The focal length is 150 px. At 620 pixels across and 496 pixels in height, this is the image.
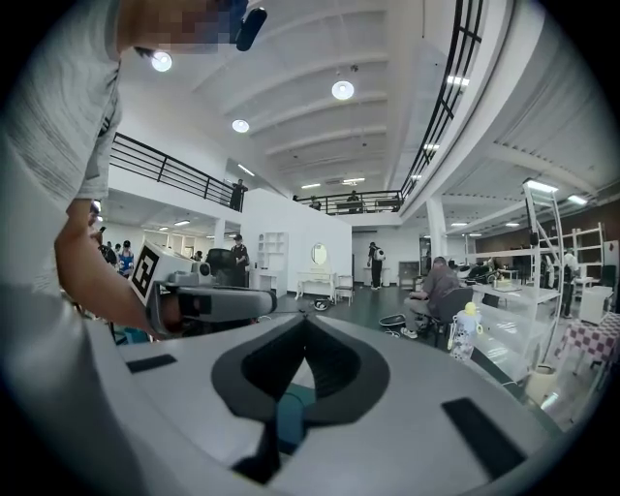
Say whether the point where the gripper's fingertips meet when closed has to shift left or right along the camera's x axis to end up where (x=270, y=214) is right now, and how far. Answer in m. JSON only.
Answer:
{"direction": "left", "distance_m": 1.269}

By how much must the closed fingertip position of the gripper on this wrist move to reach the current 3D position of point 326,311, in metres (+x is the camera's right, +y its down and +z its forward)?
(0.382, 1.391, 2.832)

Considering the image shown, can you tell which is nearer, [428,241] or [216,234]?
[216,234]

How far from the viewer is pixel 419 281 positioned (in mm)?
5075

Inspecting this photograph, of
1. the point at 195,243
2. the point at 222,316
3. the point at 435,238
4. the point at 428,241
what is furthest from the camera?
the point at 195,243

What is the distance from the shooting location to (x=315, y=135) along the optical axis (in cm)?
529.1

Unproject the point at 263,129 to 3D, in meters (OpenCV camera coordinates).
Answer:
(-1.866, -4.719, 4.945)

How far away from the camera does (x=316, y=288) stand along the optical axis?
3.936 meters

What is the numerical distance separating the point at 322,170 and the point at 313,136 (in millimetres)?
2343

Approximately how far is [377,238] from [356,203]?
1710 millimetres

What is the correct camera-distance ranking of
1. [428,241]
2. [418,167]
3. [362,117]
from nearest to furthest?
[418,167] → [362,117] → [428,241]

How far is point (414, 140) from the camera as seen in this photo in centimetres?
478.4

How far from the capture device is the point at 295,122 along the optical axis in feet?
15.442

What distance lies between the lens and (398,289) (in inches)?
190.66

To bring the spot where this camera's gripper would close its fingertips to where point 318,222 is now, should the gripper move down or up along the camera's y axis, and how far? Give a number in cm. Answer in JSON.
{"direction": "up", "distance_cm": 69.9}

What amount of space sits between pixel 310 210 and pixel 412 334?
12.673 ft

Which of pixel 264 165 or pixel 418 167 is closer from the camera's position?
pixel 418 167

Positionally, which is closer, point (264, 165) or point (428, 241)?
point (428, 241)

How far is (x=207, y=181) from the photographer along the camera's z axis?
397.9 centimetres

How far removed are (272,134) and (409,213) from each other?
6071 mm

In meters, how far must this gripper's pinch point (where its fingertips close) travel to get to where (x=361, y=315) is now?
3.099

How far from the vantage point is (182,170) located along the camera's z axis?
10.488ft

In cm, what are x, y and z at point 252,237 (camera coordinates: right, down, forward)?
(-196.0, -21.2, 481.5)

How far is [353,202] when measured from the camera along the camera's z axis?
221.73 inches

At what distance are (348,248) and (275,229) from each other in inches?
91.31

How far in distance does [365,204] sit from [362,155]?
8.939 ft

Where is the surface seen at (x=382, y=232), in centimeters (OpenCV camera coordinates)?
(305.5, -50.3, 574.0)
